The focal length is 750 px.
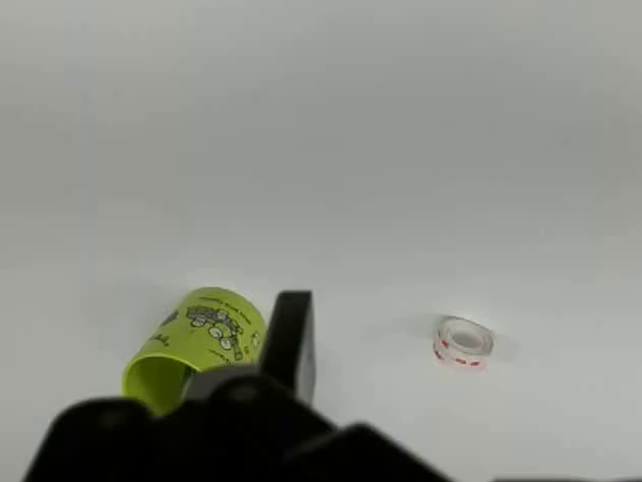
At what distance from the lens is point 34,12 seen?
21.93 inches

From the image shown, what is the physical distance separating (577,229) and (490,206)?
6.3 centimetres

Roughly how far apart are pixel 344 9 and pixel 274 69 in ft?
0.222

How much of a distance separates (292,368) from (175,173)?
0.483 m

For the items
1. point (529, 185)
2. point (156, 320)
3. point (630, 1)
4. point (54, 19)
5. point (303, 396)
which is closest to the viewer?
point (303, 396)

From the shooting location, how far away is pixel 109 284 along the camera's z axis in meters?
0.669

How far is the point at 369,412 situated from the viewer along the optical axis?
661mm

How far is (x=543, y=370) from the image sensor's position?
0.590 m

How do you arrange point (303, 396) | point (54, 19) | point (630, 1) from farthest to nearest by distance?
1. point (54, 19)
2. point (630, 1)
3. point (303, 396)

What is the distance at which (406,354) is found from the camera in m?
0.620

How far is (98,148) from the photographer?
23.65 inches

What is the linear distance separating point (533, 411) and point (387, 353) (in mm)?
130

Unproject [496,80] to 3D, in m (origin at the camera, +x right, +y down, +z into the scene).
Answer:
(0.116, -0.106, 0.486)

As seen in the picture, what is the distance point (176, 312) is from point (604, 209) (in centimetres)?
34.7

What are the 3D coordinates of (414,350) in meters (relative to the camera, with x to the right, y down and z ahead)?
(0.078, 0.091, 0.615)

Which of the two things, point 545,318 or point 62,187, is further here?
point 62,187

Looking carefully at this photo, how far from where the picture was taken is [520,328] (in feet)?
1.890

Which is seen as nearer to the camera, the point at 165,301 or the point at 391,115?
the point at 391,115

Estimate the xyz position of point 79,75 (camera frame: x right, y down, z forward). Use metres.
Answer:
(-0.179, -0.124, 0.573)

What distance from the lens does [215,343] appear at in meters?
0.589

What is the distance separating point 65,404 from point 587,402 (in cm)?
49.7

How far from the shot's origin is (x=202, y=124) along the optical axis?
0.564 meters
